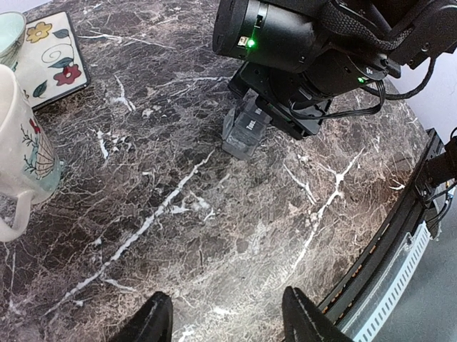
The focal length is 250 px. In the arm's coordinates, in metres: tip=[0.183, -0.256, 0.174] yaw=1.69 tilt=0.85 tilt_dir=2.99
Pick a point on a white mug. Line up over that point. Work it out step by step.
White mug: at (29, 160)
Where the gripper would land: (182, 280)
Gap right in the image ≈ -0.145 m
Gap up in the image ≈ 0.086 m
Image right, in the arm's axes = (cos(yaw), sin(yaw)) = (cos(1.69), sin(1.69)) = (-0.119, 0.993)
Image up, in the arm's axes = (-sin(yaw), cos(yaw)) = (-0.993, -0.119)
Move = gap right × image right + gap up × image up = -0.145 × (-0.119, 0.993) + 0.086 × (-0.993, -0.119) = (-0.068, -0.154) m
New position = tip + move = (0.183, -0.256) + (-0.068, -0.154) = (0.115, -0.410) m
Length of the move = √((-0.068)² + (-0.154)²) = 0.168 m
Lined up before the move (within 0.02 m)? 0.168 ≥ 0.02, so no
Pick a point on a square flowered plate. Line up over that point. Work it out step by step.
Square flowered plate: at (51, 71)
Where the gripper would land: (182, 280)
Gap right in the image ≈ -0.208 m
Gap up in the image ≈ 0.253 m
Image right, in the arm's axes = (cos(yaw), sin(yaw)) = (cos(1.69), sin(1.69)) = (-0.119, 0.993)
Image up, in the arm's axes = (-sin(yaw), cos(yaw)) = (-0.993, -0.119)
Move = gap right × image right + gap up × image up = -0.208 × (-0.119, 0.993) + 0.253 × (-0.993, -0.119) = (-0.226, -0.237) m
New position = tip + move = (0.183, -0.256) + (-0.226, -0.237) = (-0.043, -0.493) m
Length of the move = √((-0.226)² + (-0.237)²) = 0.327 m
Lined up before the move (within 0.02 m)? 0.327 ≥ 0.02, so no
